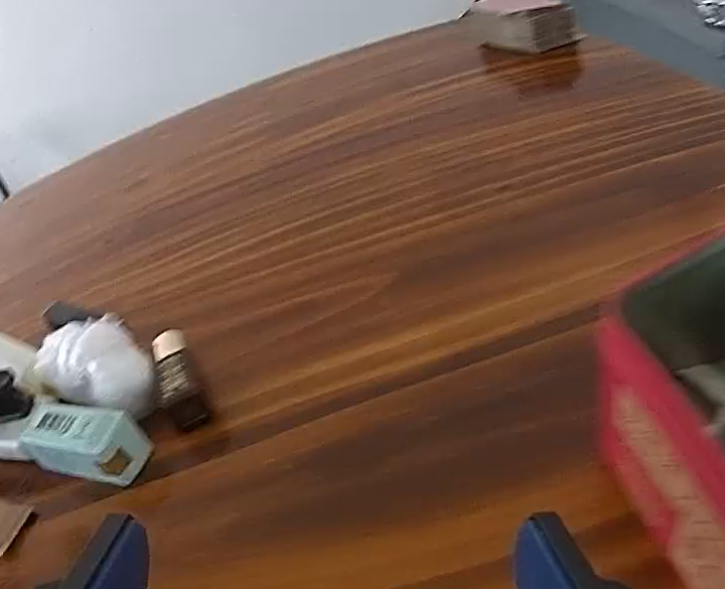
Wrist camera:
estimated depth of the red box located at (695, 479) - 13.3 cm
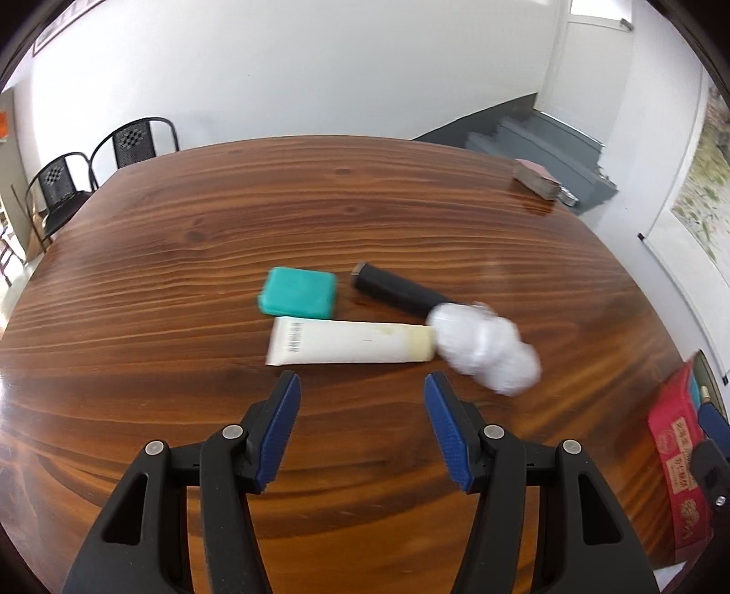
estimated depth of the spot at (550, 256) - 30.5 cm
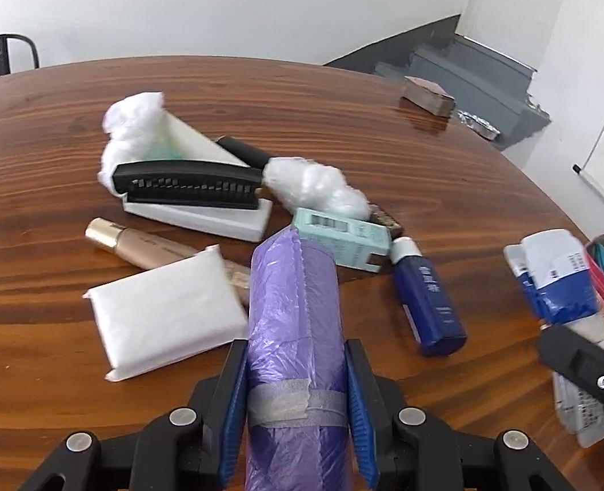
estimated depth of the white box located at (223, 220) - 23.1 cm
